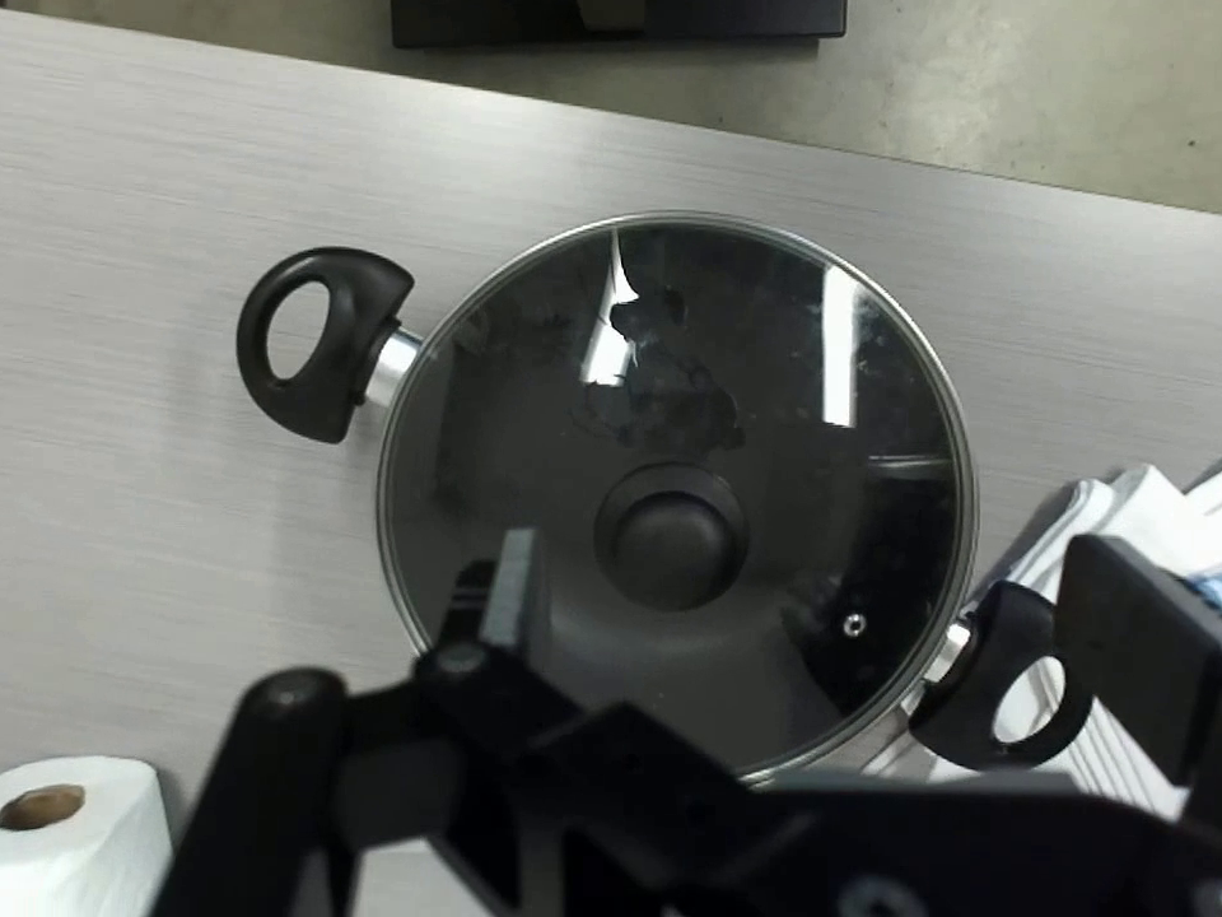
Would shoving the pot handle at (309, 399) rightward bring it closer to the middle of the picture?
yes
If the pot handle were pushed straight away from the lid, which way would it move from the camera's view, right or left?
left
